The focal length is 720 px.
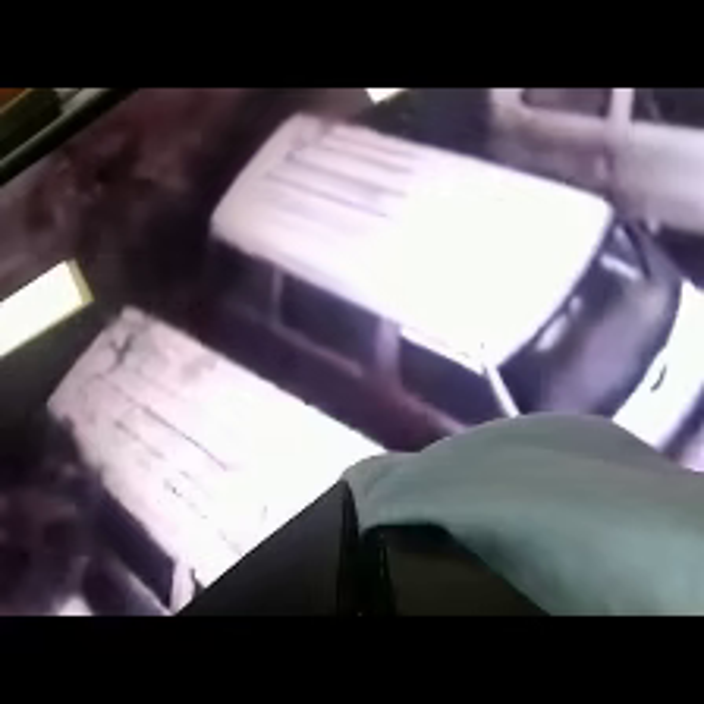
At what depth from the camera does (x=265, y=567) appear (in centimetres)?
11.4

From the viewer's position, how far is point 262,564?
0.115 m
